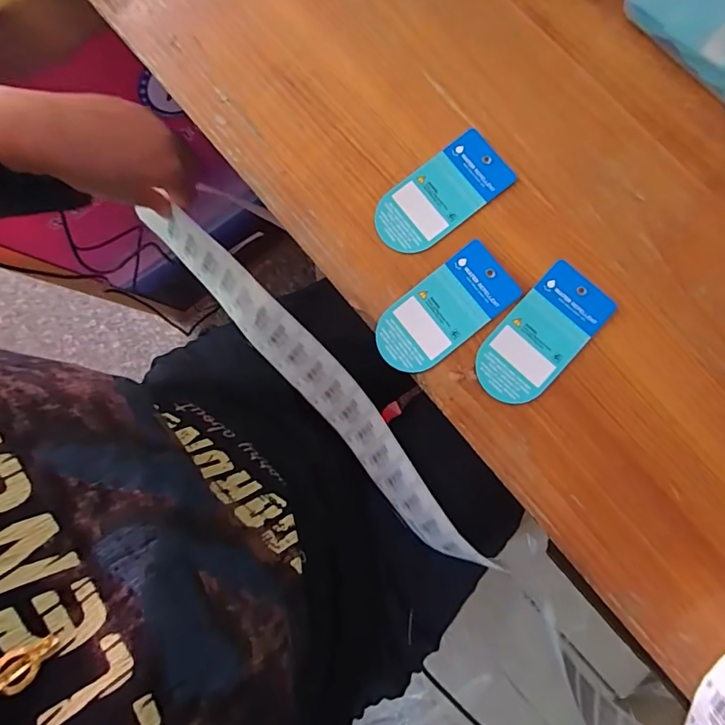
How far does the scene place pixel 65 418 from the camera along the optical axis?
220mm

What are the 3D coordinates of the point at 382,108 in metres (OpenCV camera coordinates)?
(0.016, -0.175, 0.311)

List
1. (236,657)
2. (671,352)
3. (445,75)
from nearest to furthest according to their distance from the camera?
(236,657), (671,352), (445,75)

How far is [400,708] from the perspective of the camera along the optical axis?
0.616 metres

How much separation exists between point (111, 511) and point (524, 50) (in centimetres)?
35.8

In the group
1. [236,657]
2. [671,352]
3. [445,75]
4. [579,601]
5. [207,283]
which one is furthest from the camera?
[579,601]

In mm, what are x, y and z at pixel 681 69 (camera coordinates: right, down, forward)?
(213, -196, 280)

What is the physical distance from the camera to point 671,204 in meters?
0.277

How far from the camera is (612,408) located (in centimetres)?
27.4

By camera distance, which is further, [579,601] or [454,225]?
[579,601]

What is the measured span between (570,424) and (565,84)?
0.738 ft

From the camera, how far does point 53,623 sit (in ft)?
0.628

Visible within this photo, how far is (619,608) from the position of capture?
0.895ft

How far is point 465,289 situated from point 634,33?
213 mm

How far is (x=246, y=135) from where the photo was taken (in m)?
0.327

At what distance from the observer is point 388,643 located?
418 millimetres

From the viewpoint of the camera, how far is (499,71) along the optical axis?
300 millimetres

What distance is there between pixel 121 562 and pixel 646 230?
12.80 inches

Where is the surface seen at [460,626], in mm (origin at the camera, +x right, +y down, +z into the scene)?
(126, 319, 605)

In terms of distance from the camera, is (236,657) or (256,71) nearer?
(236,657)

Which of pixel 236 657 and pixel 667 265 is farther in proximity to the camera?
pixel 667 265

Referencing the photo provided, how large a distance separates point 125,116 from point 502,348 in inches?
11.59

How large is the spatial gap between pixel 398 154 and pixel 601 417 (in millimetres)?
212
